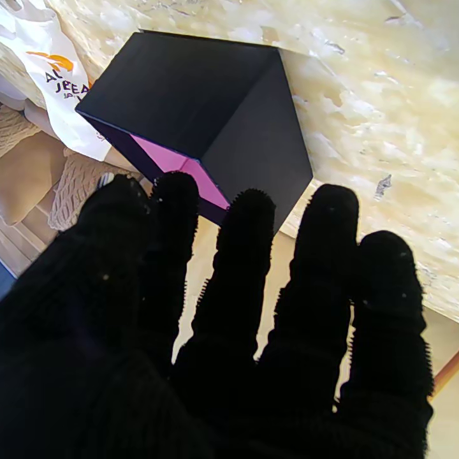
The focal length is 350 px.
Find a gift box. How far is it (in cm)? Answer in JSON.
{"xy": [194, 108], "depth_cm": 19.5}
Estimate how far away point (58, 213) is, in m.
0.70
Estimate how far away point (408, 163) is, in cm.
20.2
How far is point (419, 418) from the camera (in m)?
0.10
